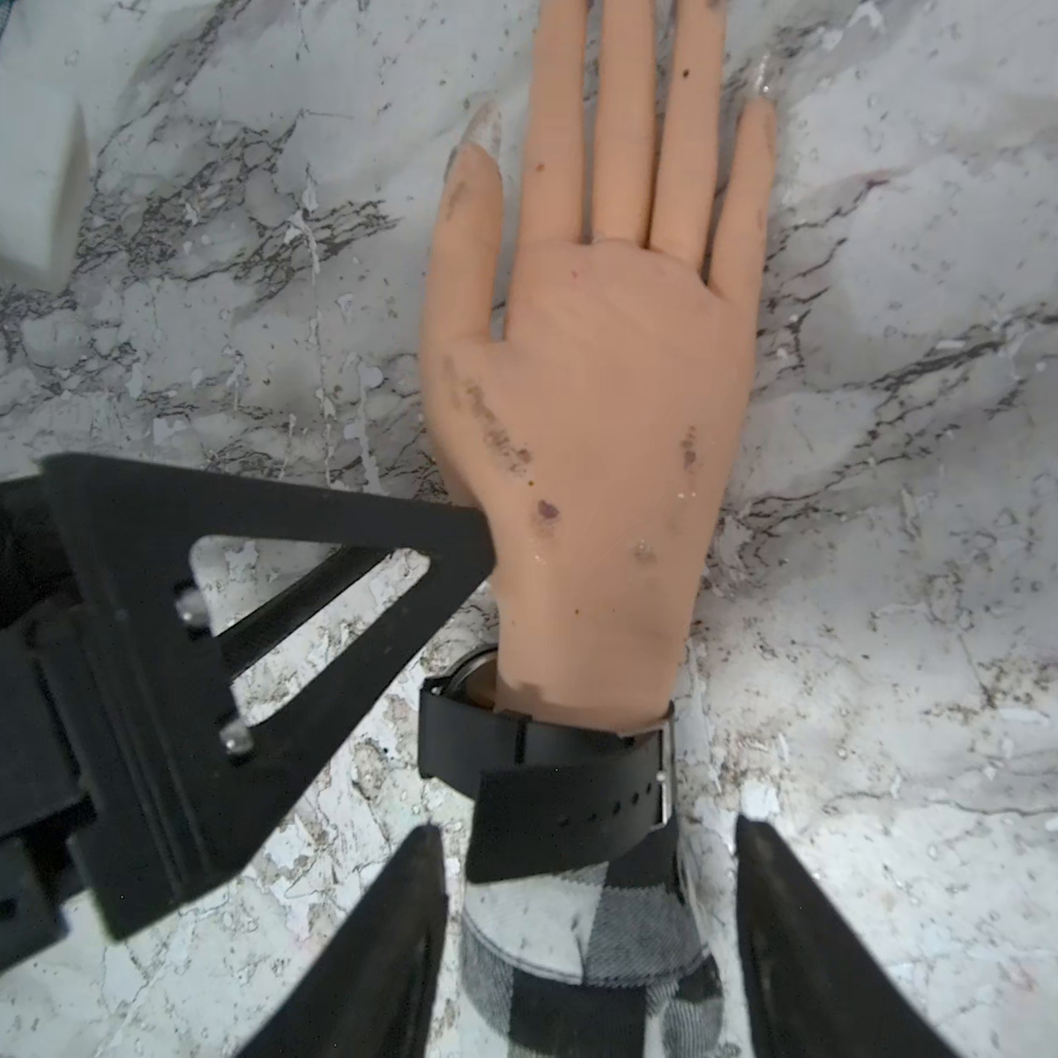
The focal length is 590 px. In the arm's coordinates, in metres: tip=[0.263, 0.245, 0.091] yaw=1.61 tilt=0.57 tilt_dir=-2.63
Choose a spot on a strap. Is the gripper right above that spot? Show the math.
Strap: at (567, 787)
Going straight down, the gripper lands at: (629, 770)
Offset right in the picture ≈ -0.011 m
Offset up in the picture ≈ -0.002 m
Picture right, in the arm's axes = (cos(yaw), sin(yaw)) = (cos(1.61), sin(1.61)) = (-0.039, 0.999)
Picture up, in the arm's axes = (-sin(yaw), cos(yaw)) = (-0.999, -0.039)
Move = offset right × picture right + offset up × picture up = -0.011 × (-0.039, 0.999) + (-0.002) × (-0.999, -0.039) = (0.002, -0.011) m
Target = tip + move = (0.263, 0.245) + (0.002, -0.011) = (0.265, 0.234) m
Distance to move = √(0.002² + (-0.011)²) = 0.011 m
Lined up (within 0.02 m)? 0.011 < 0.02, so yes
